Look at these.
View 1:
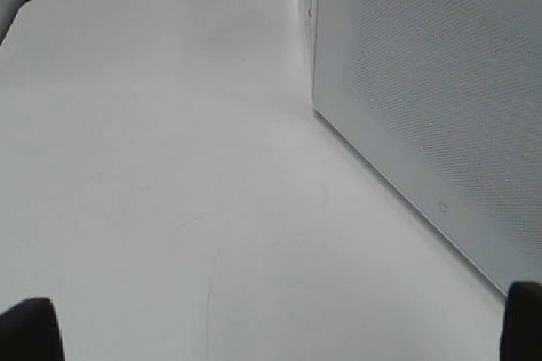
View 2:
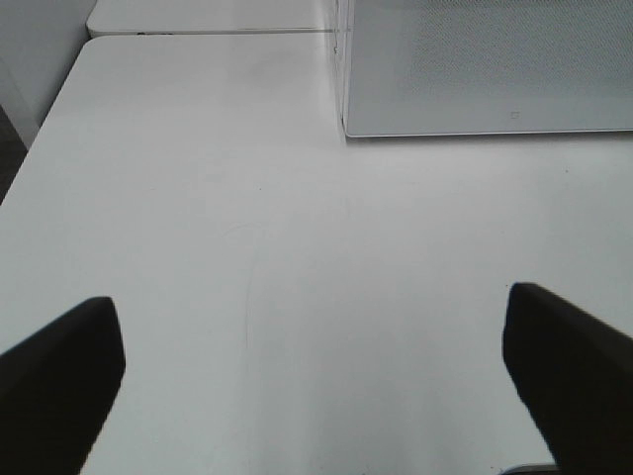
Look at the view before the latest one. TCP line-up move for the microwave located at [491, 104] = Right by 13.0 centimeters, up by 0.7 centimeters
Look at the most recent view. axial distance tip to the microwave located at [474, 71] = 39.7 centimeters
